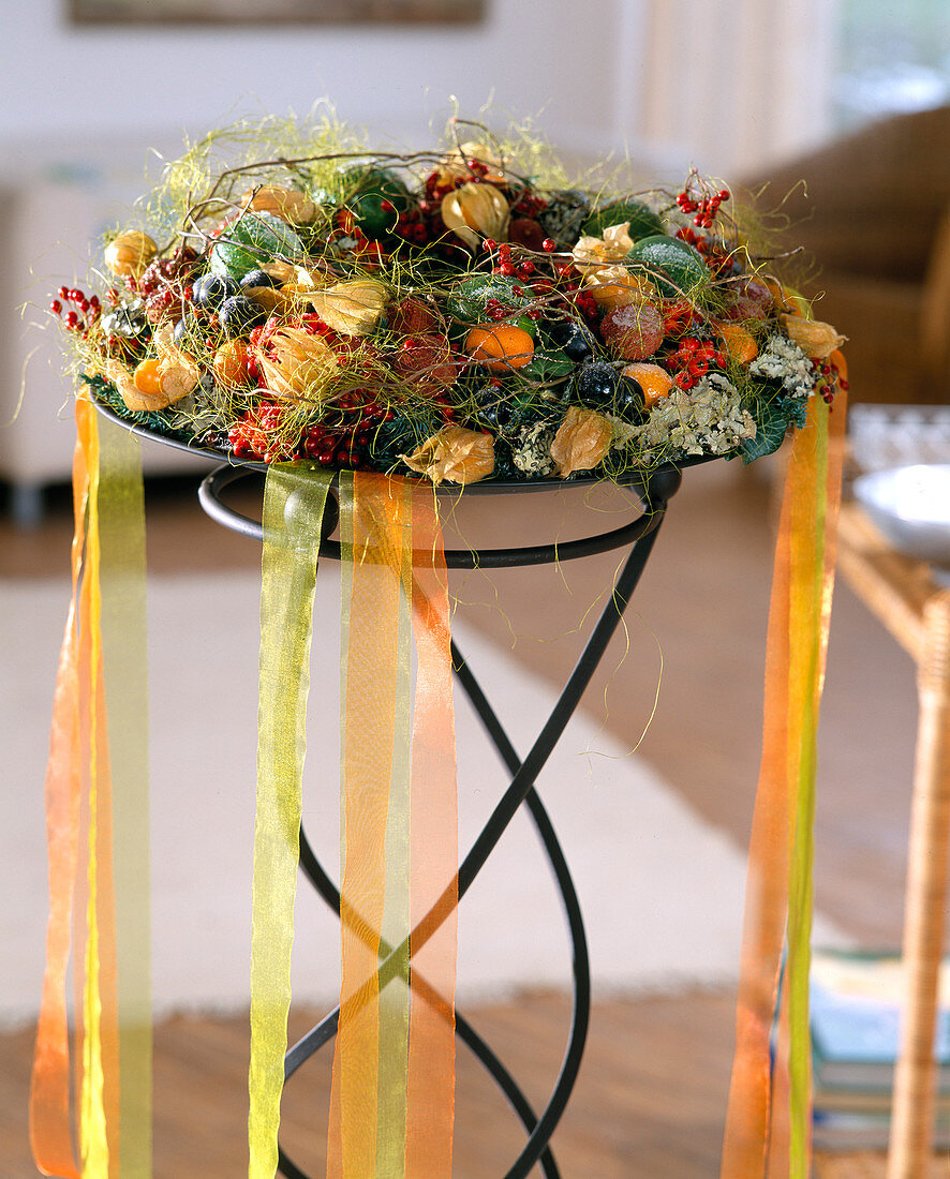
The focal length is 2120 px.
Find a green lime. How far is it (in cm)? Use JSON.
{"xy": [254, 244], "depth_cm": 135.9}
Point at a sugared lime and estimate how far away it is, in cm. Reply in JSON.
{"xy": [670, 264], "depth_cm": 134.3}
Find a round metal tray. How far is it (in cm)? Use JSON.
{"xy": [442, 491], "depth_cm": 128.5}
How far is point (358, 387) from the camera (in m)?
1.252
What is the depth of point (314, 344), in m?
1.256
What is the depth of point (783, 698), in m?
1.476
